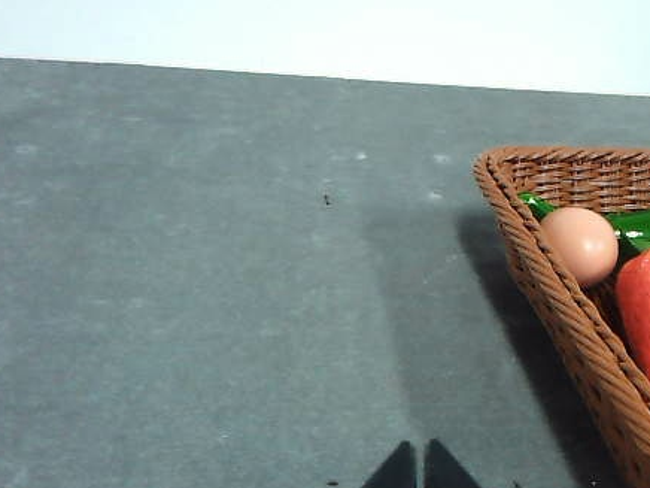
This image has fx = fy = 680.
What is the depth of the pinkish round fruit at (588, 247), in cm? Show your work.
Real size ≈ 4.5 cm
Edges: (553, 212), (611, 270)
Size in pixels = √((611 - 553)² + (270 - 212)²) = 82 px
Depth = focal length × real size / size in pixels = 680 × 4.5 / 82 = 37.3 cm
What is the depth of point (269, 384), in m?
0.309
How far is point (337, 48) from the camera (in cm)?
67.2
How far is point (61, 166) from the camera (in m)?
0.467
